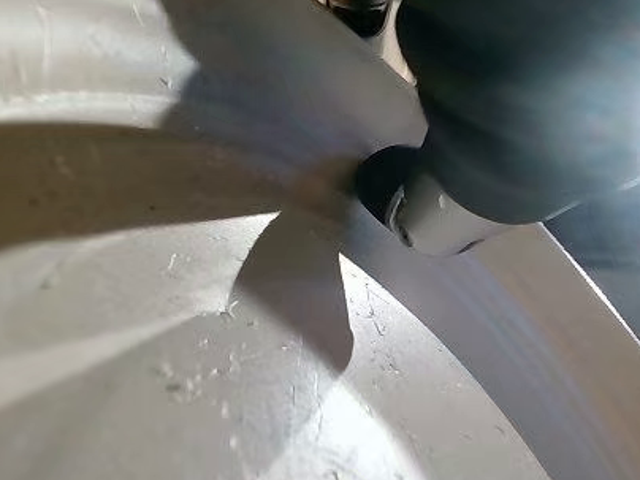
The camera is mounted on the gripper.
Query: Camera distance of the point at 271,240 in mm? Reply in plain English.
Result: The point at 271,240 lies at roughly 92 mm from the camera.
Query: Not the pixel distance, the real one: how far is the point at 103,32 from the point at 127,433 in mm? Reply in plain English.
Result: The direct distance between the point at 103,32 and the point at 127,433 works out to 64 mm.
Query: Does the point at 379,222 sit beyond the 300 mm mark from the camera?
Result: No
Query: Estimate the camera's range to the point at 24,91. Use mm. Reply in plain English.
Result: Looking through the camera, the point at 24,91 is about 71 mm away.
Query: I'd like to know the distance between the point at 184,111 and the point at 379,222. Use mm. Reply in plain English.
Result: From the point at 184,111 to the point at 379,222 it is 48 mm.
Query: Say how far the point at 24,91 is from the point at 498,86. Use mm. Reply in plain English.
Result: The vector from the point at 24,91 to the point at 498,86 has a length of 66 mm.
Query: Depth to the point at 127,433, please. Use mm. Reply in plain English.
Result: The camera is separated from the point at 127,433 by 62 mm.
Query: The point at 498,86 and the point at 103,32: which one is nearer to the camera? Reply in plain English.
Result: Comparing how far the point at 498,86 and the point at 103,32 are from the camera, the nearer is the point at 498,86.
